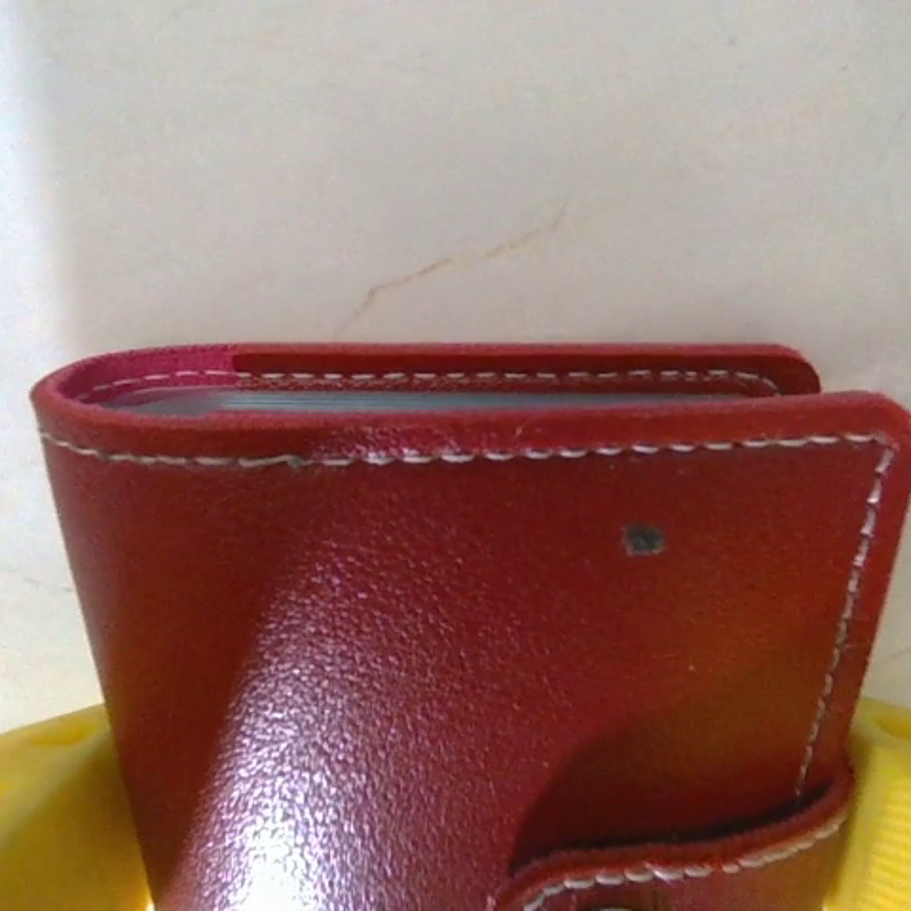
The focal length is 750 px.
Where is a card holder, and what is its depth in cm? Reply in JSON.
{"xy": [479, 627], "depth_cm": 6.1}
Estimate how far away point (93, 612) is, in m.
0.07
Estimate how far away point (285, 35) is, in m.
0.07
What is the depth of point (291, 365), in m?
0.07
